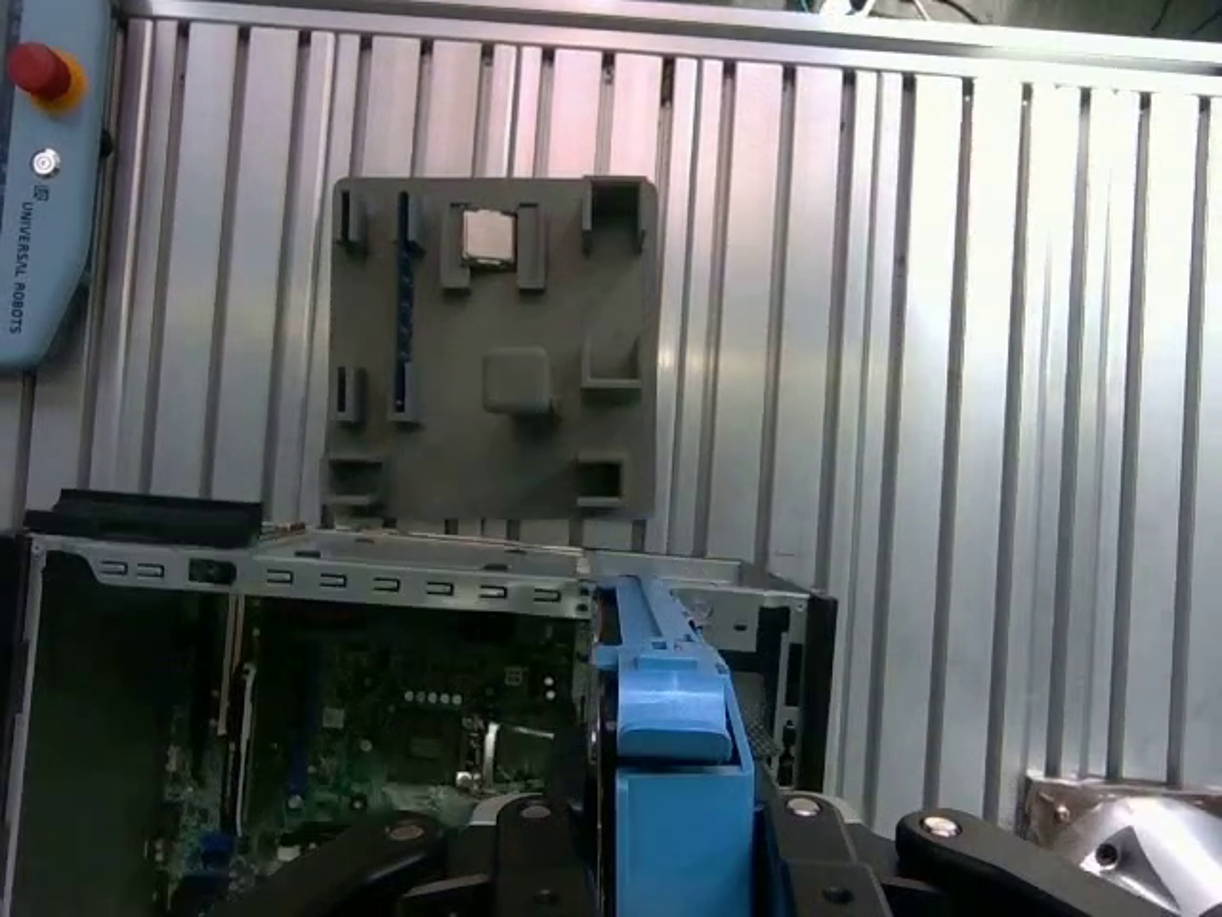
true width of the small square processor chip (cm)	3.2
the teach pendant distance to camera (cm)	45.2
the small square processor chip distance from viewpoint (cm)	47.2
